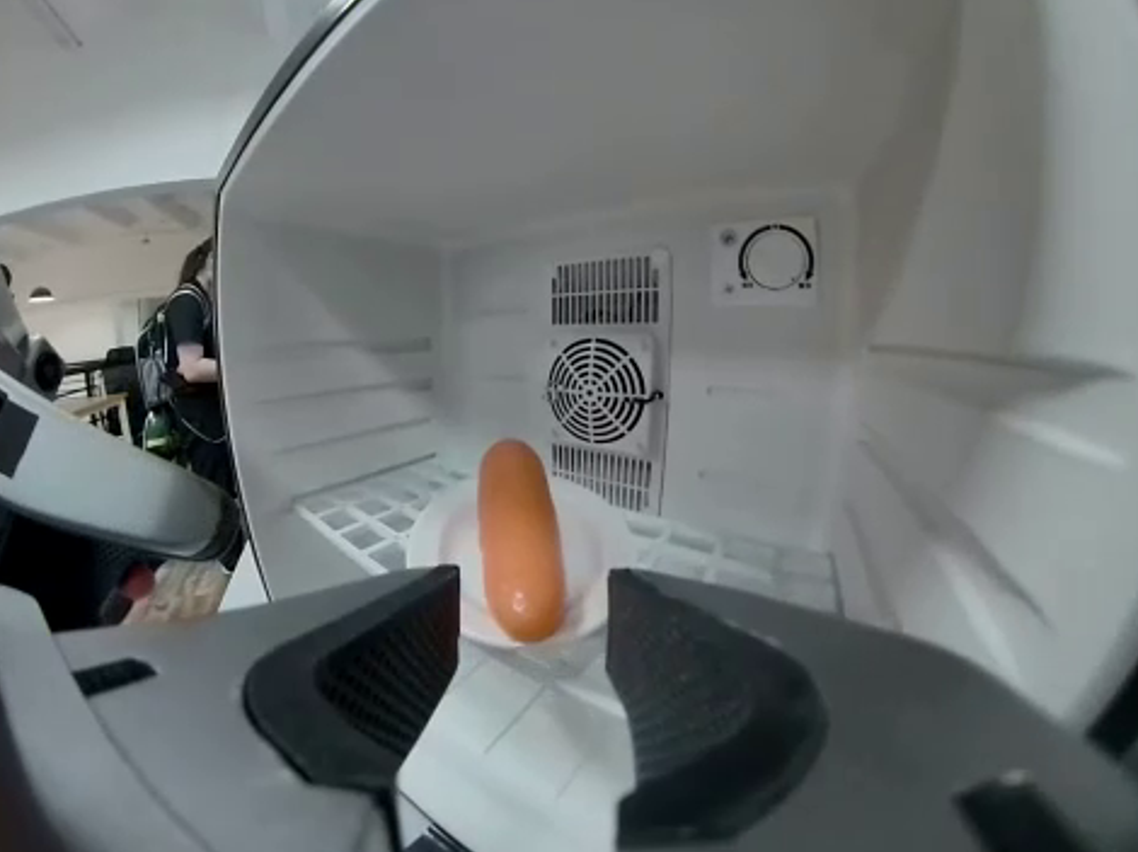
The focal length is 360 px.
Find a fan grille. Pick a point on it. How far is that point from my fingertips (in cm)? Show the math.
Where the fingertips would meet: at (503, 562), depth ≈ 10.7 cm
Fan grille: at (599, 393), depth ≈ 27.8 cm
Forward = object depth − fingertip depth = 27.8 − 10.7 = 17.1 cm
Right of the fingertips ≈ 6.4 cm
Down from the fingertips ≈ -5.1 cm
Straight-line distance = √(forward² + right² + down²) = √(17.1² + 6.4² + (-5.1)²) = 19.0 cm
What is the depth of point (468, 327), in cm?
35.6
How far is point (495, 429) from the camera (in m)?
0.351
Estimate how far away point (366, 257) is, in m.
0.299
